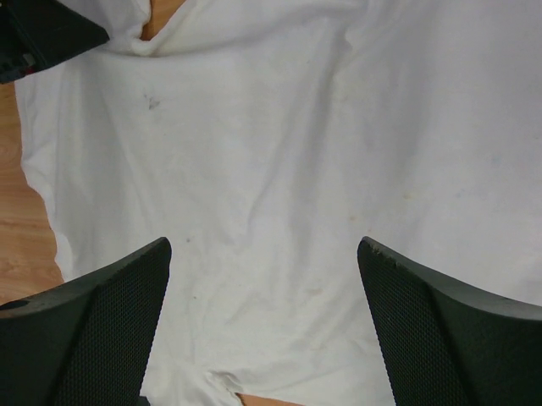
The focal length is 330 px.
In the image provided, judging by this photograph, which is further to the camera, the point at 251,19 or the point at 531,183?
the point at 251,19

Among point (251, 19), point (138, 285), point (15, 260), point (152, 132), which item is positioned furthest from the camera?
point (15, 260)

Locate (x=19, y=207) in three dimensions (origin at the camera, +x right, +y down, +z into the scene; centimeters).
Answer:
(-39.4, 1.0, 51.5)

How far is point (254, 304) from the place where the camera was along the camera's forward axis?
0.383m

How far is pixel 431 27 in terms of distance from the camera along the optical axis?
23.8 cm

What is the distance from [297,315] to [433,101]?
0.821 feet

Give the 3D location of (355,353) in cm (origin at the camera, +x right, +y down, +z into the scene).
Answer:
(9.4, 16.2, 34.8)

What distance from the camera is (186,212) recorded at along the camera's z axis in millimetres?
381

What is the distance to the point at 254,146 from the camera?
32.2 centimetres

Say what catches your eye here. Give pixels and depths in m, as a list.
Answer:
- shirt [295,152]: 0.308 m

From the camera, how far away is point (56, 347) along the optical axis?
6.8 cm

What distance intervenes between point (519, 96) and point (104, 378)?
0.292 metres

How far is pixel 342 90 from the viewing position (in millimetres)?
275

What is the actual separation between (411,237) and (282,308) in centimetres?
16.2

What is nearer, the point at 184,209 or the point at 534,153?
the point at 534,153

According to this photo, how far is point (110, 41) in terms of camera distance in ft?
1.157

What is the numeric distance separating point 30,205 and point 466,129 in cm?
58.2

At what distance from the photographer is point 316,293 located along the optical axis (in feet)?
1.133
